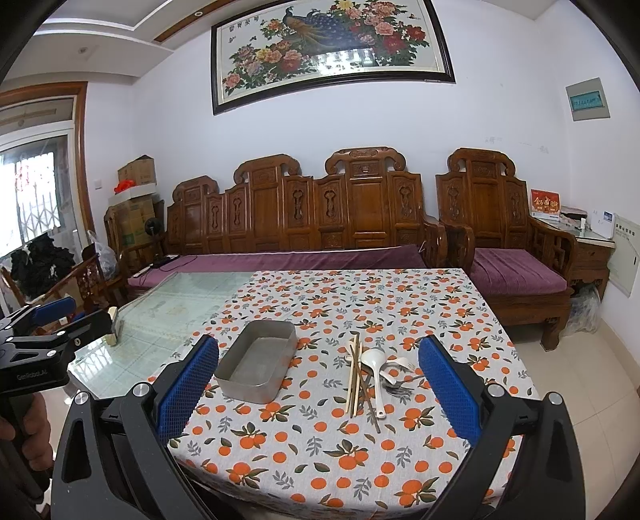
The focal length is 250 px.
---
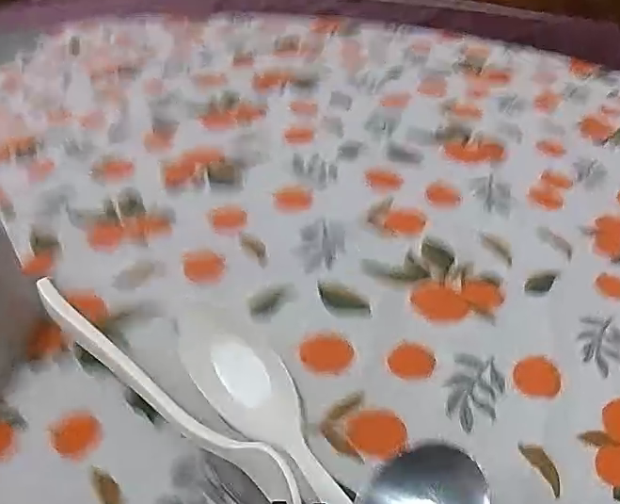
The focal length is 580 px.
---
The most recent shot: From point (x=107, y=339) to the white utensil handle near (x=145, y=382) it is 3.7 cm.
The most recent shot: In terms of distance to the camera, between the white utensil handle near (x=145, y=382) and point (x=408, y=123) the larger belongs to point (x=408, y=123).
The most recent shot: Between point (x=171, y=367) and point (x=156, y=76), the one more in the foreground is point (x=171, y=367).
